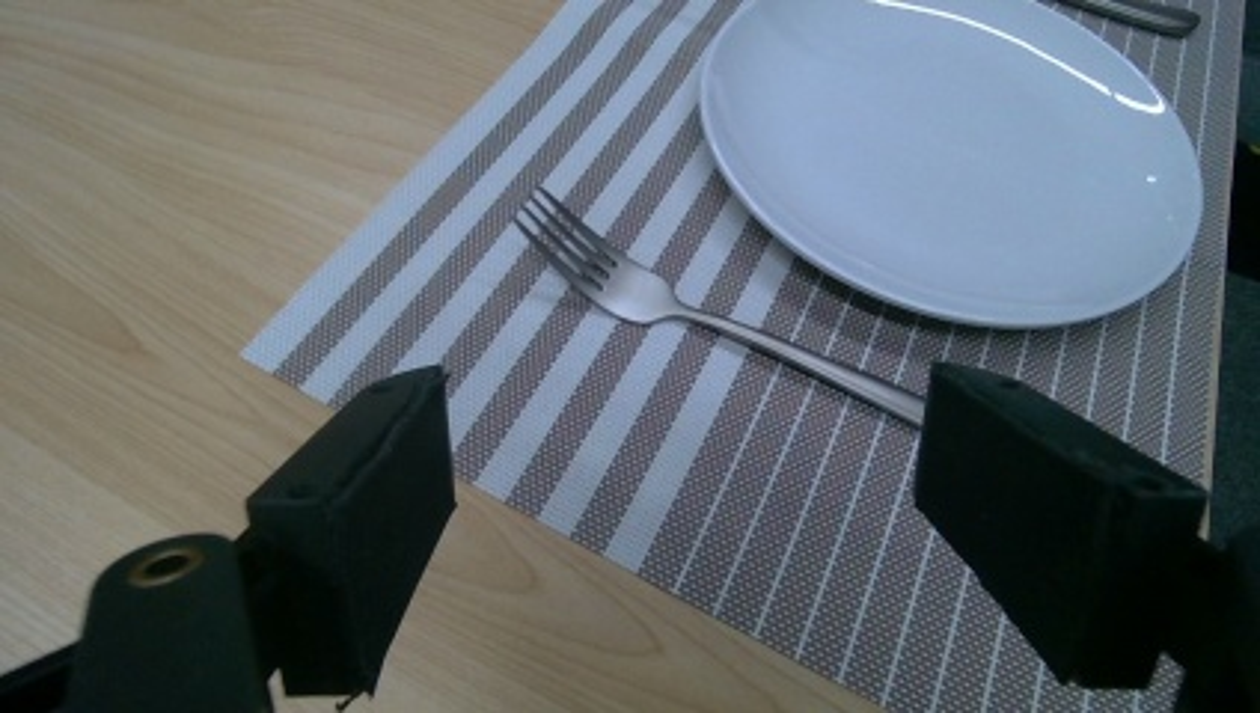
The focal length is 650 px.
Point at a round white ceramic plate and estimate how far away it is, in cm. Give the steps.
Position in the image: (952, 147)
Edges: (717, 163), (1196, 163)
Apparent size = 1196 - 717 = 479 px
Physical size ≈ 19.4 cm
Distance from the camera = focal length * physical size / apparent size = 650 * 19.4 / 479 = 26.3 cm
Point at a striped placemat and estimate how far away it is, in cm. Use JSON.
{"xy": [702, 464], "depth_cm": 20.7}
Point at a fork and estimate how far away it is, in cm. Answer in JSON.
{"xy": [610, 277], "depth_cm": 23.4}
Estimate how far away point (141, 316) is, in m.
0.22
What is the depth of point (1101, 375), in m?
0.23
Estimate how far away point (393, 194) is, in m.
0.25
